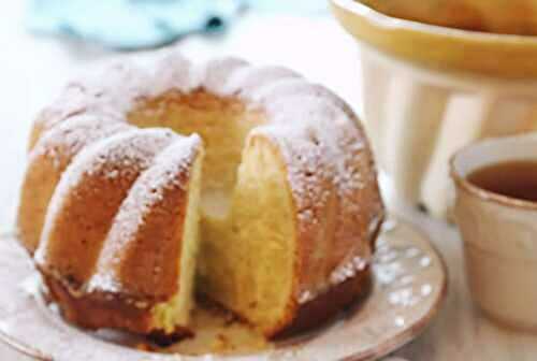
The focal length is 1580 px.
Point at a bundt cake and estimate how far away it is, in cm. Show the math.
Position in the image: (199, 198)
Endpoints: (22, 191), (382, 207)
Apparent size = √((382 - 22)² + (207 - 191)²) = 360 px
True size ≈ 21.5 cm
Distance from the camera = focal length × true size / apparent size = 1580 × 21.5 / 360 = 94.4 cm
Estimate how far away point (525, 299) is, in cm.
95.6
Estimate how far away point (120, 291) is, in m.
0.911
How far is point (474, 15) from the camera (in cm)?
101.8
